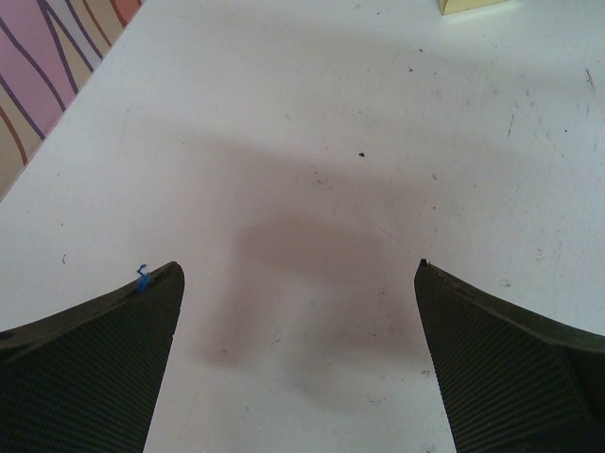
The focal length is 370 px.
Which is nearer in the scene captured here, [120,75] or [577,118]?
[577,118]

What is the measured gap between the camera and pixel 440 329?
0.406 ft

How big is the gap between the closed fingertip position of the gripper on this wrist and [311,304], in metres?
0.042

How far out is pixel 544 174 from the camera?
19.7 cm

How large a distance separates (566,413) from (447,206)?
140 millimetres

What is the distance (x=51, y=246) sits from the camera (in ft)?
0.696

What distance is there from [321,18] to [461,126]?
123 millimetres

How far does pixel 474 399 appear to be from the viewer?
0.329ft

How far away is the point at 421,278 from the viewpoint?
0.471 ft

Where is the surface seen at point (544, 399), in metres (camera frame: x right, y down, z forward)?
(0.047, 0.034, 0.072)

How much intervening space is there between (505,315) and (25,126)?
0.348 metres

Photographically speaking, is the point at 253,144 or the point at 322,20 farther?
the point at 322,20

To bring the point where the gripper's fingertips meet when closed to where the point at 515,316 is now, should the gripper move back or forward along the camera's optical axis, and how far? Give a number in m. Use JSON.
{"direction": "back", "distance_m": 0.059}

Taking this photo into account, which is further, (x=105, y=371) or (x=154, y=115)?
(x=154, y=115)

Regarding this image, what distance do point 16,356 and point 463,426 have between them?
0.111 m

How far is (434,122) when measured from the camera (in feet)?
0.704

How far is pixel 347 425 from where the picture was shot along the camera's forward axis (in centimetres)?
16.4

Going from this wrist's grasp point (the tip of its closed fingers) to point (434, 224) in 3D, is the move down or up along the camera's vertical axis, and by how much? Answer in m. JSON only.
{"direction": "up", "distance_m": 0.019}

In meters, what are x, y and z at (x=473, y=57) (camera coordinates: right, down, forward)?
(0.106, -0.105, 0.229)

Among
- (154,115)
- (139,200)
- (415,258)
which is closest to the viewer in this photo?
(415,258)

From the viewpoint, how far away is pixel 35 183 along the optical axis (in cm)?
22.9

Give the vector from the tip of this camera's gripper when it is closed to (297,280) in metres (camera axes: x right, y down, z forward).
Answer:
(-0.001, 0.010, 0.041)

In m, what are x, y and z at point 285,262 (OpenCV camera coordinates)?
(-0.009, 0.019, 0.194)

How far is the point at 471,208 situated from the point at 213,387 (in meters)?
0.158

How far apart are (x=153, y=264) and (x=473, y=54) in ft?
0.751

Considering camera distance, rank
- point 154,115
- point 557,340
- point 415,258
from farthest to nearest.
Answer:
point 154,115 > point 415,258 > point 557,340

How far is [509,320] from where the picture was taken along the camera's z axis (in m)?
0.087
